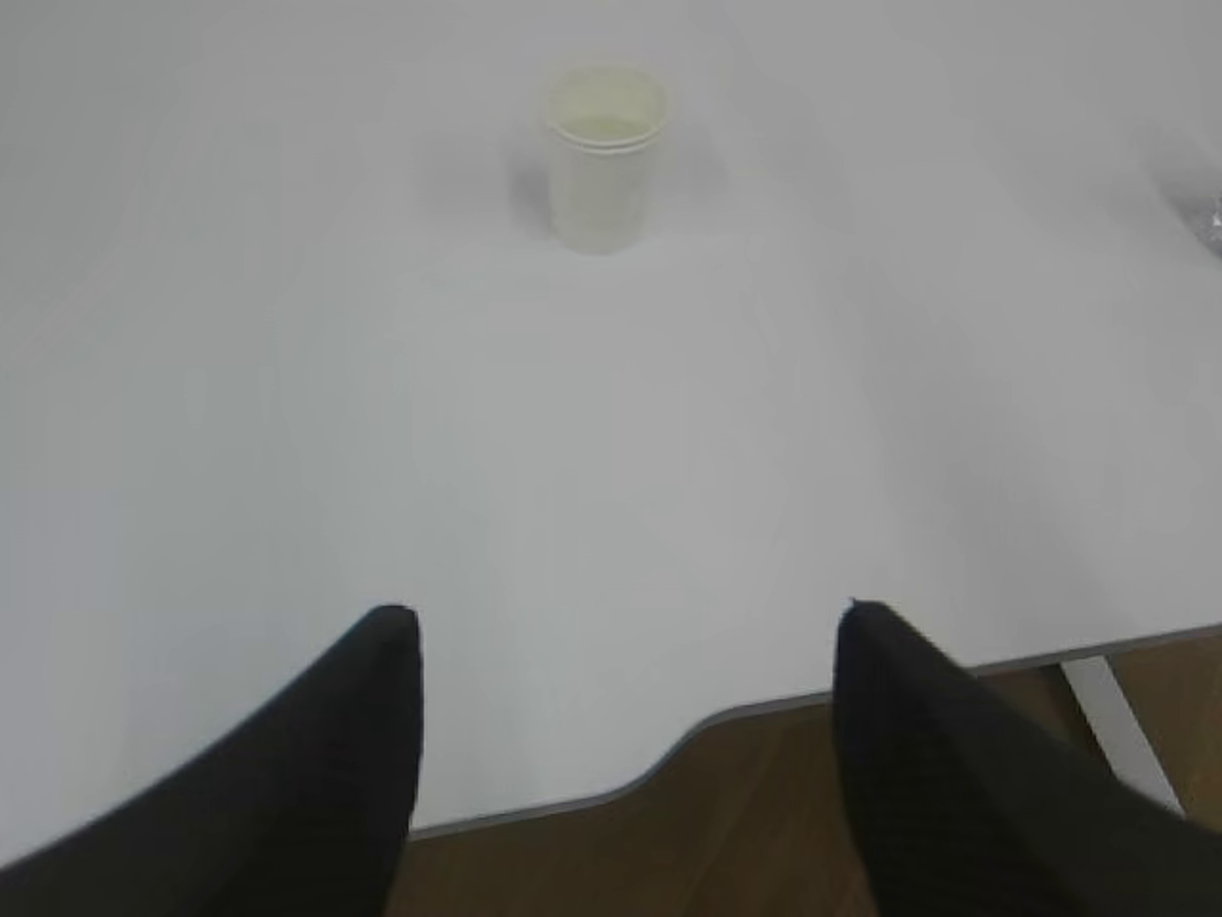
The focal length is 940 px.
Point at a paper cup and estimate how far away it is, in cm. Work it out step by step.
Location: (608, 109)
Edges: (607, 67), (607, 253)
Size in the image = 253 − 67 = 186 px
Actual size ≈ 9.2 cm
Depth = focal length × actual size / size in the image = 940 × 9.2 / 186 = 46.5 cm
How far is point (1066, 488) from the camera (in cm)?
42.9
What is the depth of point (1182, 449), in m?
0.445
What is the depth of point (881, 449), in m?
0.437
